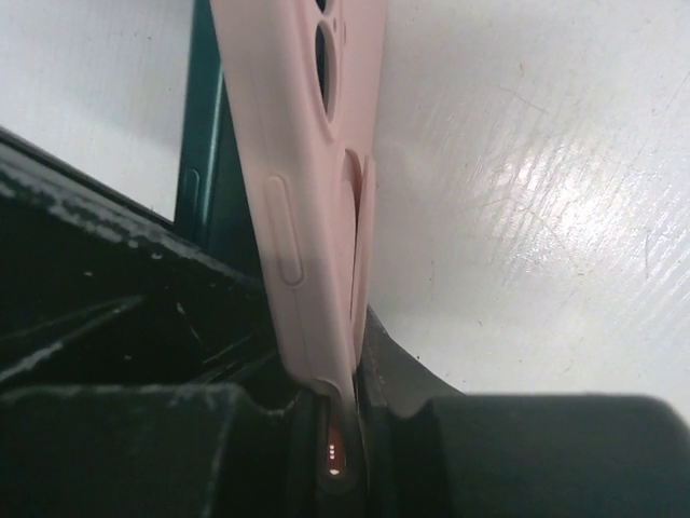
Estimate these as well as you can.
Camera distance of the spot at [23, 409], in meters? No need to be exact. 0.03 m.
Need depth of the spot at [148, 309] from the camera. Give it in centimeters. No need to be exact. 7 cm.
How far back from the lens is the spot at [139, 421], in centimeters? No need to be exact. 3 cm.
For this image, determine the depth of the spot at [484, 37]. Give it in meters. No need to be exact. 0.12 m.
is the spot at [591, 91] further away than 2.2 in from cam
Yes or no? Yes.
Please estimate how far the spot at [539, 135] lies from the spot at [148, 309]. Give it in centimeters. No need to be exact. 11 cm.
